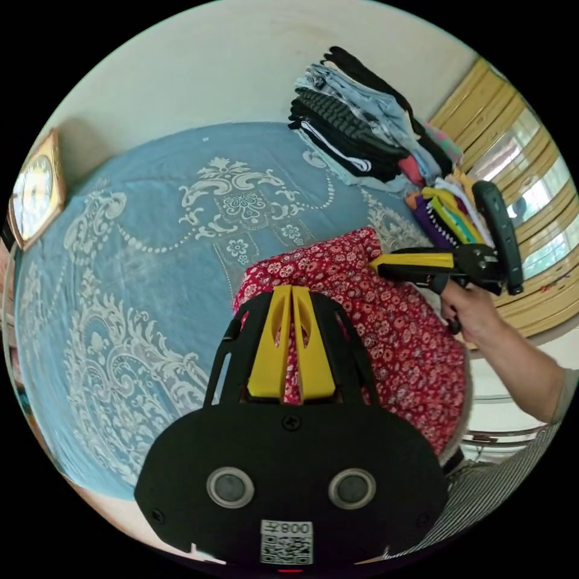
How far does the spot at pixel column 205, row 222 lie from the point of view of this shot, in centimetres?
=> ~33.1 cm
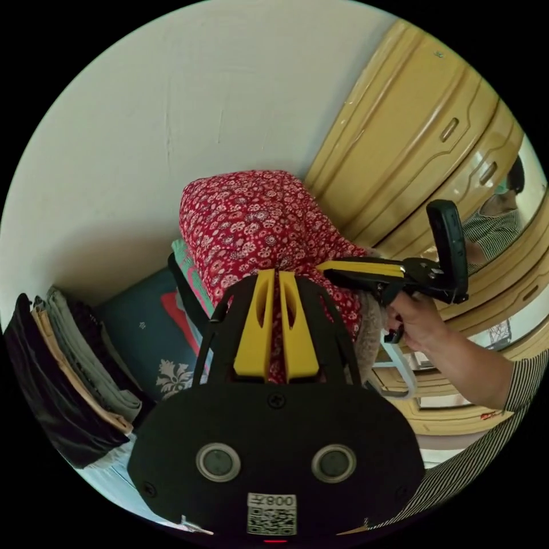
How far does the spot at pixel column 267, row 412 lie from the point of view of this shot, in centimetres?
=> ~4.4 cm
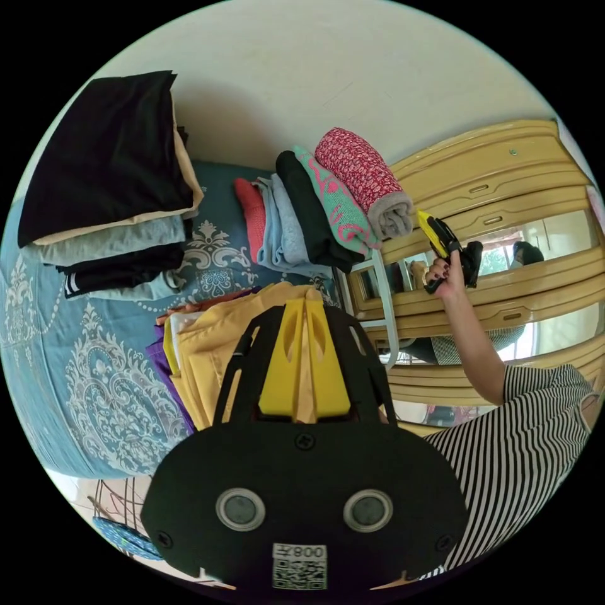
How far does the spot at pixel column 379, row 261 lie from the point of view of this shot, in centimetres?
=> ~79.2 cm
